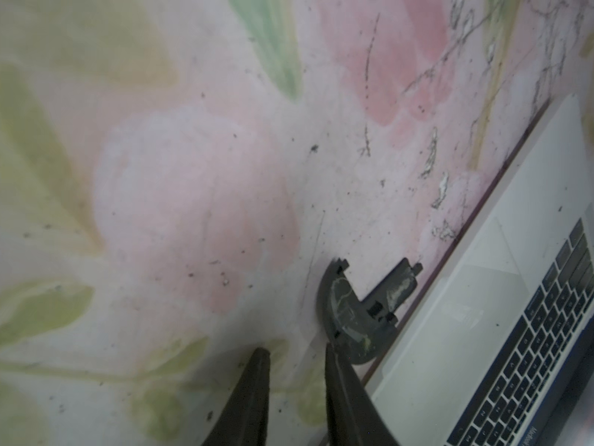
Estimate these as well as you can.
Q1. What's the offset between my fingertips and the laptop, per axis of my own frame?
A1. right by 4.7 inches, then down by 2.5 inches, then forward by 1.7 inches

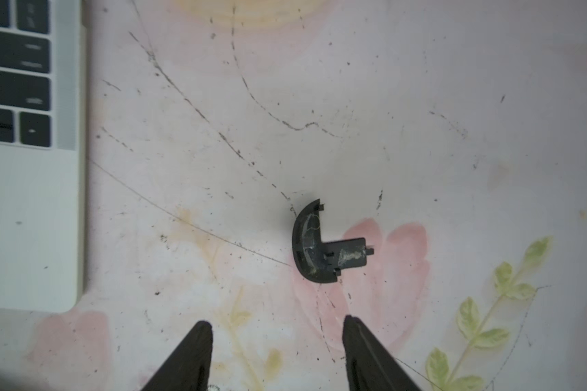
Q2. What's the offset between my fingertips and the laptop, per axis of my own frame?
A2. left by 5.5 inches, then up by 4.1 inches, then forward by 3.2 inches

